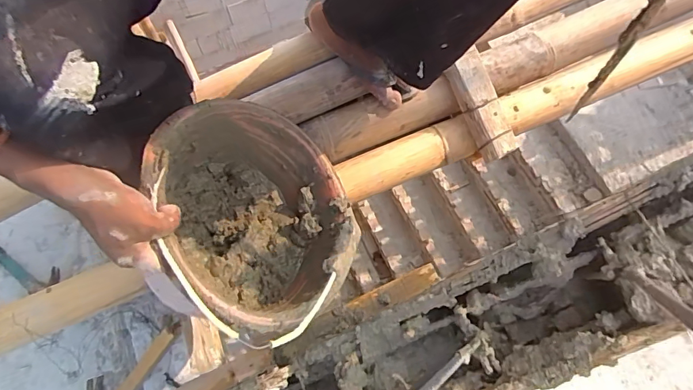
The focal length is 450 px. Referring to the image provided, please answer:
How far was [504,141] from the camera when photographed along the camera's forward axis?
733mm

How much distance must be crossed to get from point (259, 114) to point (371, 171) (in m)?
0.225

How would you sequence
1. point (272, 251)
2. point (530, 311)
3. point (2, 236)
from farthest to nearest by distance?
1. point (2, 236)
2. point (272, 251)
3. point (530, 311)

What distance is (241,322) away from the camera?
461 mm

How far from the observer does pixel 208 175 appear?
25.15 inches

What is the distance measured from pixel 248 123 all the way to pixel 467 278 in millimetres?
355

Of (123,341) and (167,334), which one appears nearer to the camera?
(167,334)

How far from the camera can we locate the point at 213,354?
0.878 meters

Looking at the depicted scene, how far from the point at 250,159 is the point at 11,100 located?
378mm

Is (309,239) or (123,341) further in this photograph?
(123,341)

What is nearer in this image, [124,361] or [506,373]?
[506,373]

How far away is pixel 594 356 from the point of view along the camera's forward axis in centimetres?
41.5

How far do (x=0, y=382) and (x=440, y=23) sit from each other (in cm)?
96.6

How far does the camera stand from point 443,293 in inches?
19.28

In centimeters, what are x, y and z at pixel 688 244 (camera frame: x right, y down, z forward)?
(32.1, 4.6, 42.3)

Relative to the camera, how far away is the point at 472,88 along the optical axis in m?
0.735

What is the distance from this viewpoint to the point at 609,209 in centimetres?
42.5

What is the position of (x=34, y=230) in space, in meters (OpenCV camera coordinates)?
(-0.645, 0.073, 0.920)

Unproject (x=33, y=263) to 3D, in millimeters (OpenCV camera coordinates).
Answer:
(-632, 138, 898)

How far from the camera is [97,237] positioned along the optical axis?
1.331ft

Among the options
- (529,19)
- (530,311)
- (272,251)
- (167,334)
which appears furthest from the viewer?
(529,19)

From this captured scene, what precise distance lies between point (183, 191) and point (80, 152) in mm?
209

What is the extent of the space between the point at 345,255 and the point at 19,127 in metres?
0.353
